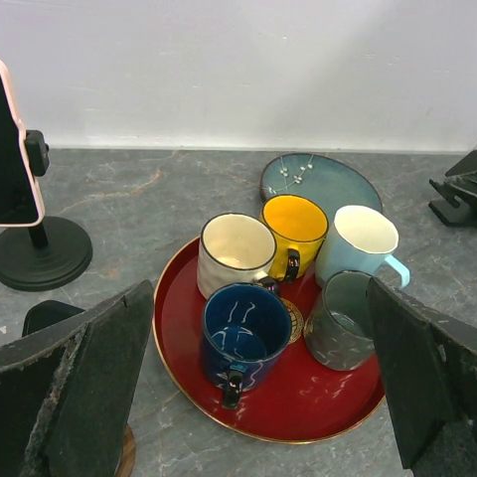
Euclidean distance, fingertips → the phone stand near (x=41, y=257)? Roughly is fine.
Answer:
41 centimetres
